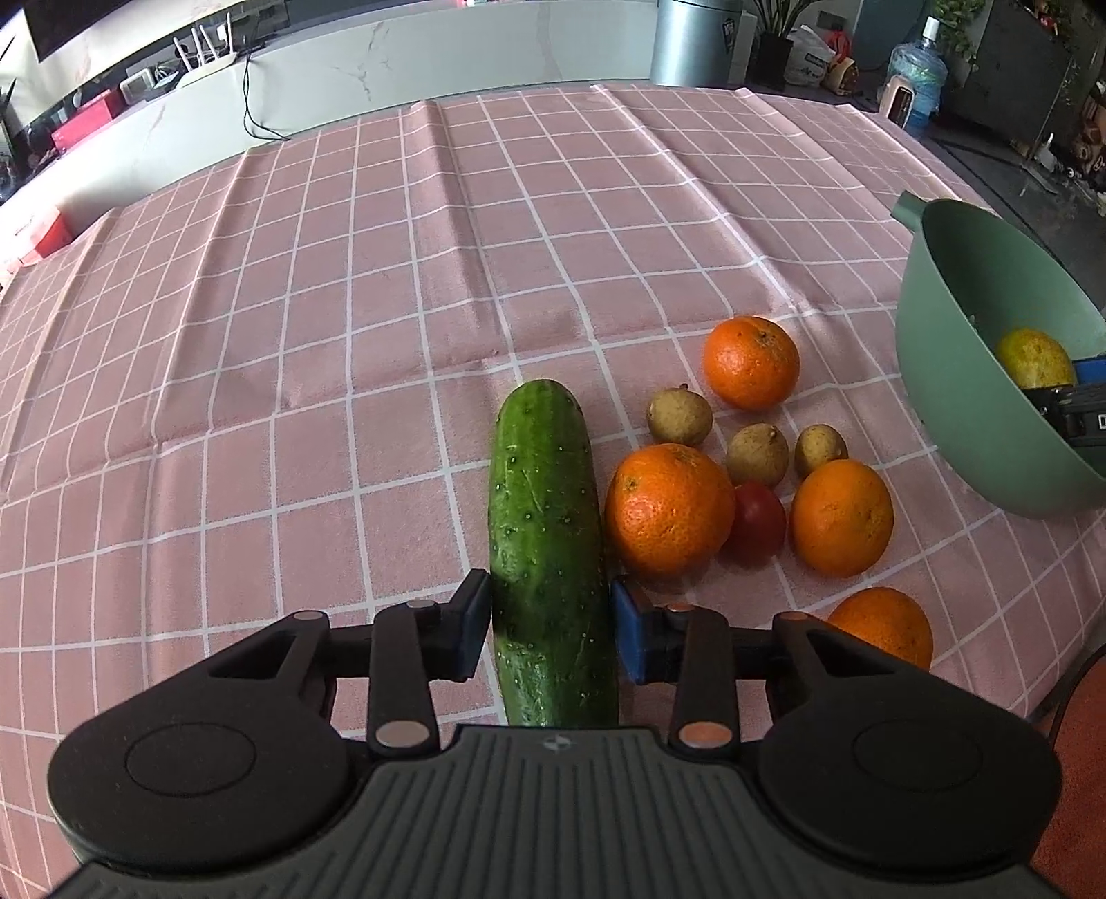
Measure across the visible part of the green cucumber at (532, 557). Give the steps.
Real size ≈ 3.6 cm
Edge pixels: (488, 561), (605, 551)
Apparent size = √((605 - 488)² + (561 - 551)²) = 117 px
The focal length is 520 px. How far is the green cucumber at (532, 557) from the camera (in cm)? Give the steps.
Distance from the camera = focal length · real size / apparent size = 520 · 3.6 / 117 = 16.0 cm
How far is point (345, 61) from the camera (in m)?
1.065
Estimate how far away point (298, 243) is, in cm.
28.5
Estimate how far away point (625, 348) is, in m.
0.240
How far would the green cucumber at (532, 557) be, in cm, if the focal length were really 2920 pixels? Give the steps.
Distance from the camera = focal length · real size / apparent size = 2920 · 3.6 / 117 = 89.8 cm
